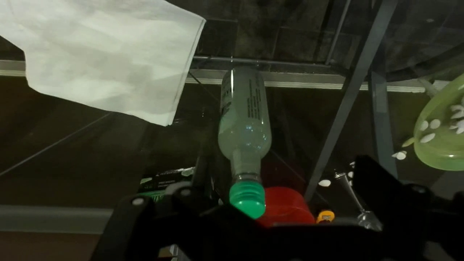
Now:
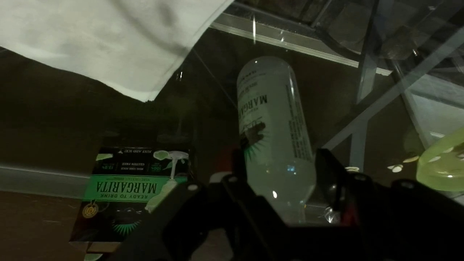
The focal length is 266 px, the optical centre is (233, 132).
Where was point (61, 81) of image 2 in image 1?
[113, 124]
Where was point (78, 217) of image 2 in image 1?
hidden
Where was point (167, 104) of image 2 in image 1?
[185, 129]
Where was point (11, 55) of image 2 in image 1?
[82, 110]
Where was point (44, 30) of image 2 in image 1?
[98, 86]
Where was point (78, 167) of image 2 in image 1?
hidden
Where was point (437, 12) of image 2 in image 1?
[349, 15]
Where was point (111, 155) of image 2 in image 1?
[151, 178]
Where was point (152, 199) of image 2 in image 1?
hidden
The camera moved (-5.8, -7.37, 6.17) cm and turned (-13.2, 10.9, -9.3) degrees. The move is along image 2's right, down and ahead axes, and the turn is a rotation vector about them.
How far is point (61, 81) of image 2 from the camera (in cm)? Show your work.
Match in image 1: (113, 124)
Lens distortion: small
Corrected for the turn = (113, 124) rotated by (13.2, -10.9, 9.3) degrees = (47, 29)
Shift in y = 29 - 81 = -52 px
Pixels from centre = 29 - 132 = -103 px
Depth = (focal length * move down - pixels from centre * move ahead) / shift = (266 * (-7.37) - (-103) * 6.17) / (-52) = (-1960.42 - (-635.51)) / (-52) = -1324.91 / (-52) = 25.5 cm
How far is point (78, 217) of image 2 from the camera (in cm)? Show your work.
Match in image 1: hidden, so can't triangulate
Depth by eye ~ 27.3 cm
